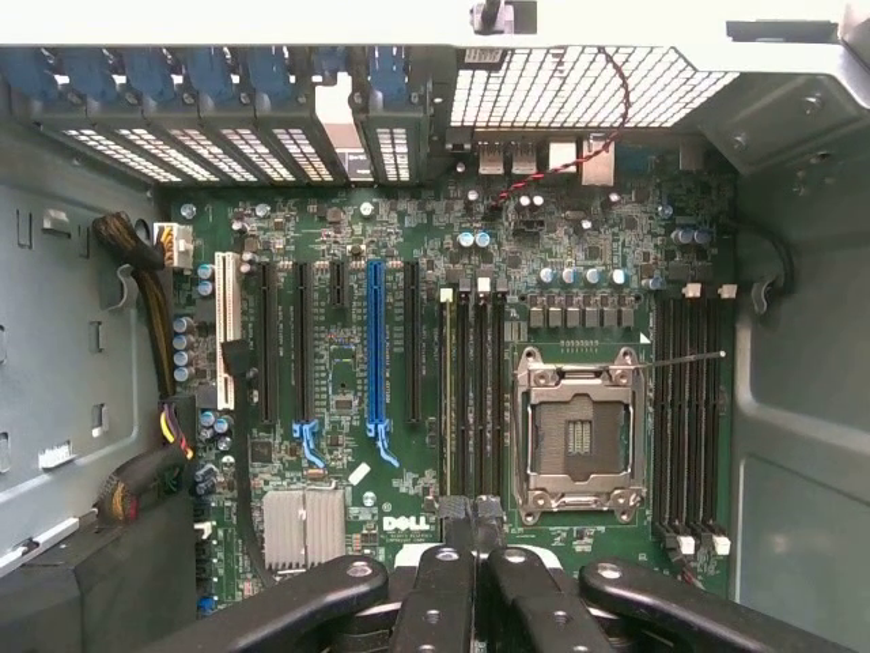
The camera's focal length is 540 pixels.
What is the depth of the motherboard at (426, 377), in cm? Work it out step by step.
Real size ≈ 31.8 cm
Edges: (179, 386), (731, 368)
Apparent size = √((731 - 179)² + (386 - 368)²) = 552 px
Depth = focal length · real size / apparent size = 540 · 31.8 / 552 = 31.1 cm
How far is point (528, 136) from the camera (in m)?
0.274
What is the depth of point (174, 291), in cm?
30.1
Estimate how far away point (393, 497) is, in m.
0.308
